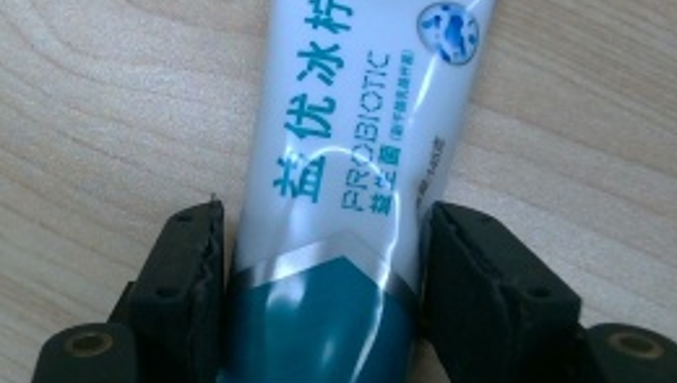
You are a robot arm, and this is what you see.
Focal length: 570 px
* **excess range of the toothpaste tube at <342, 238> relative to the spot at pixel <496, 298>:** 0.023 m
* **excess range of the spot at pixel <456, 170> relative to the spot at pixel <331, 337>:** 0.025 m
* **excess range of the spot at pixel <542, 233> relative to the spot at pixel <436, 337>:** 0.025 m
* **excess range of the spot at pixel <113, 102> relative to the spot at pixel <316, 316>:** 0.022 m
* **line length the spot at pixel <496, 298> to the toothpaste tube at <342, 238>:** 0.030 m
